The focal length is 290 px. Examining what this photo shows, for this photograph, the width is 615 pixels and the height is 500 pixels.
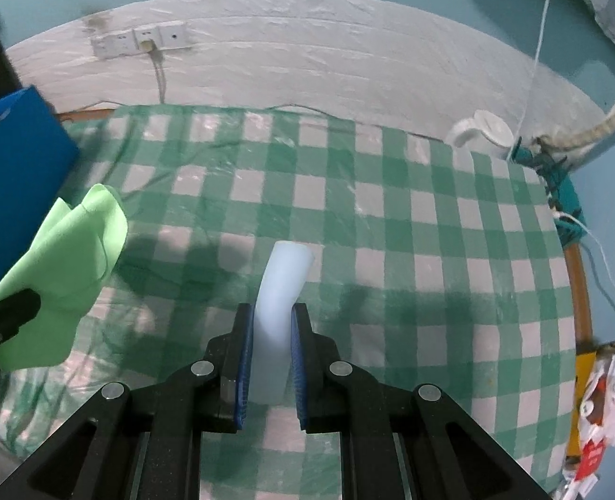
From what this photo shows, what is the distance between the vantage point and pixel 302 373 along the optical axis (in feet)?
0.257

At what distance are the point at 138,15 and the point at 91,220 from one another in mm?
762

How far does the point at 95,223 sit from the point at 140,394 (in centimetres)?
11.0

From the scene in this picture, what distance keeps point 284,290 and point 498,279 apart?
24.9 cm

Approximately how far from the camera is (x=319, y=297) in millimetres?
241

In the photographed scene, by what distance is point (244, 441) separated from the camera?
177 mm

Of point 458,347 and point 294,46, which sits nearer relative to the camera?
point 458,347

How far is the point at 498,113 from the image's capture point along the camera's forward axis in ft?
2.131

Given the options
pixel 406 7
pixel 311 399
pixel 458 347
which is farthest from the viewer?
pixel 406 7

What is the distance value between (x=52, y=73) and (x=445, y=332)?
4.190 feet

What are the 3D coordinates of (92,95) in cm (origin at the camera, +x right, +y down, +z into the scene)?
(-74.1, -54.6, 71.6)

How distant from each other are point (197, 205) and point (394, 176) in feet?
0.659

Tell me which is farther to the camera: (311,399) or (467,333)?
(467,333)

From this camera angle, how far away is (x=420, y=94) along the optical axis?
66.8 cm

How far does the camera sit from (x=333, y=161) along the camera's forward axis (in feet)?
0.948

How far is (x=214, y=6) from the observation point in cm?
49.1

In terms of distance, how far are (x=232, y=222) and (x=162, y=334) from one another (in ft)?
0.384

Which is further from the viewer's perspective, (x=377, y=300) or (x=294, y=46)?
(x=294, y=46)

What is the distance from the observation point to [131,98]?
0.748 meters

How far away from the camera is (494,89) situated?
0.586 m

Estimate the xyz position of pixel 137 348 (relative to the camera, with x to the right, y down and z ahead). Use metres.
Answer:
(-0.134, 0.081, 0.198)

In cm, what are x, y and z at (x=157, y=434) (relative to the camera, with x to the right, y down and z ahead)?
(-3.1, 4.1, 4.8)

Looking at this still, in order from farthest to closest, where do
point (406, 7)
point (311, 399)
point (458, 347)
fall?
point (406, 7), point (458, 347), point (311, 399)
